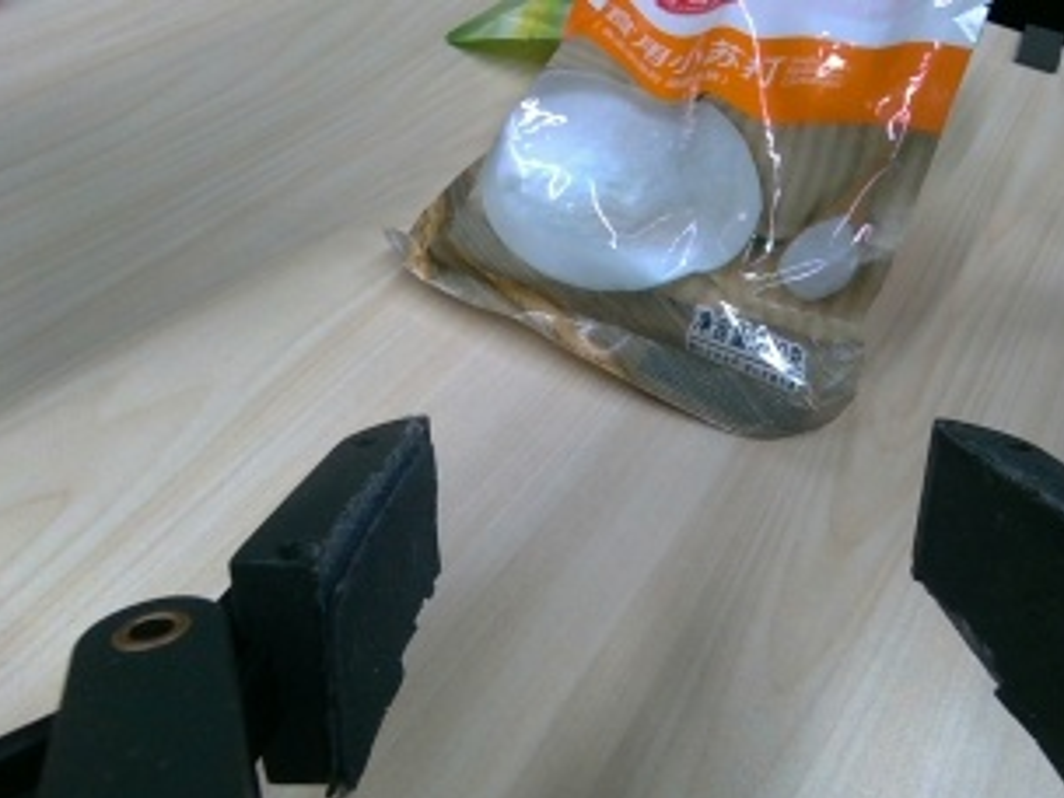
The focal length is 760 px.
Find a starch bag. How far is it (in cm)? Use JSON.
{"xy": [670, 222], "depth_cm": 21.8}
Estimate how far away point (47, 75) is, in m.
0.30
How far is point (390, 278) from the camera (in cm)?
24.3
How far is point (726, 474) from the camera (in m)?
0.21
